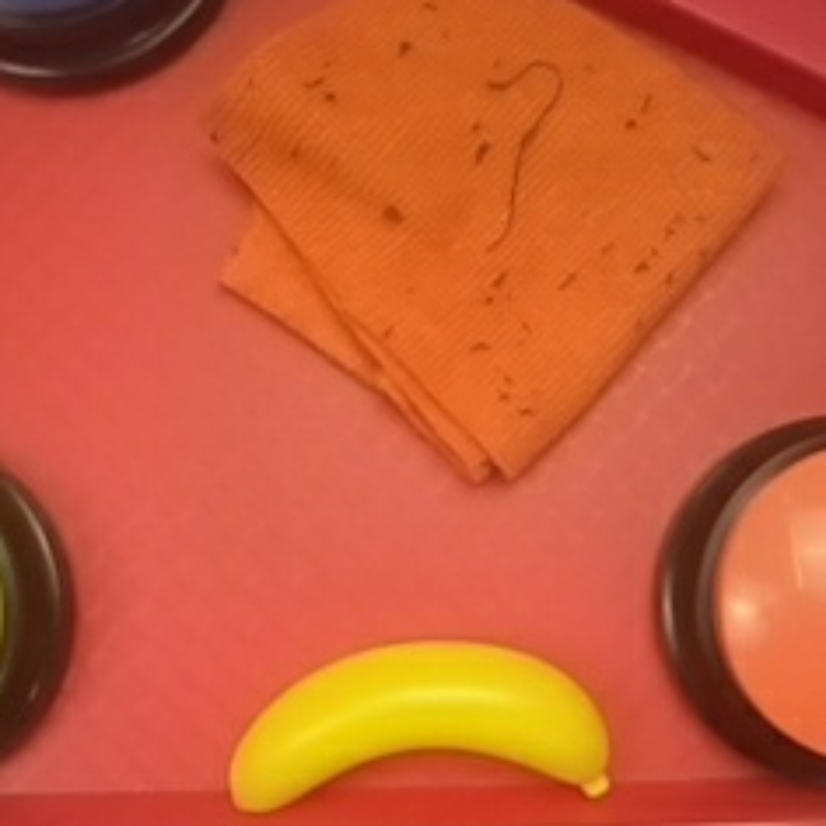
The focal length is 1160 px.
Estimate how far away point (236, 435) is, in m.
0.279
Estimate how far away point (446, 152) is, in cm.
26.9
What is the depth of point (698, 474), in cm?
28.1
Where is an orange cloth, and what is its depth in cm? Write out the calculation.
Location: (495, 183)
Edges: (276, 38), (648, 330)
Size in pixels = √((648 − 276)² + (330 − 38)²) = 473 px
True size ≈ 11.0 cm
Distance from the camera = focal length × true size / size in pixels = 1160 × 11.0 / 473 = 27.0 cm
